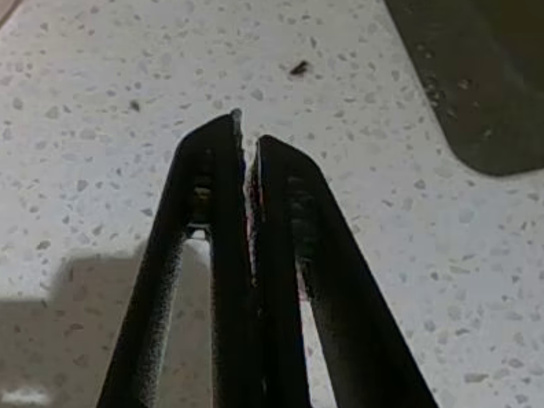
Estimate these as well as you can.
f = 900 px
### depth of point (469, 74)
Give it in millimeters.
605 mm

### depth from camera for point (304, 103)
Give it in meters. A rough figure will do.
0.31 m

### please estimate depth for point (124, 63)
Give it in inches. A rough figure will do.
12 in

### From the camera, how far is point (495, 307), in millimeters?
282 mm

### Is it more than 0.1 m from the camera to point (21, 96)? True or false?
true

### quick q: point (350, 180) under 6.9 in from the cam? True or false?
false

